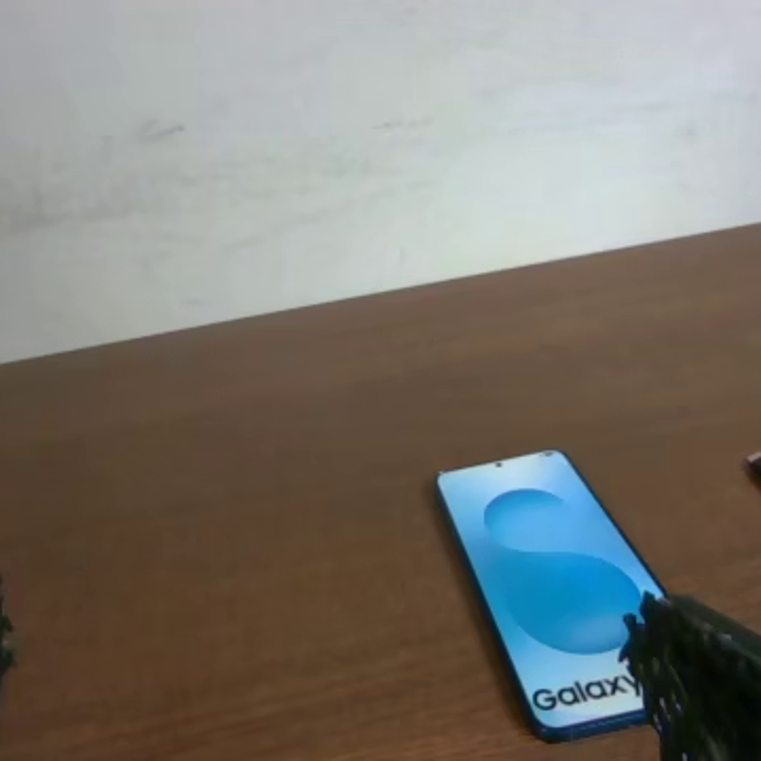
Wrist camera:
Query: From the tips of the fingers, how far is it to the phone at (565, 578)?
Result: That's about 9.6 inches.
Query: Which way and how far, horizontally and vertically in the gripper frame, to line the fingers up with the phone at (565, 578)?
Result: It's 4.1 inches to the right and 5.6 inches down.
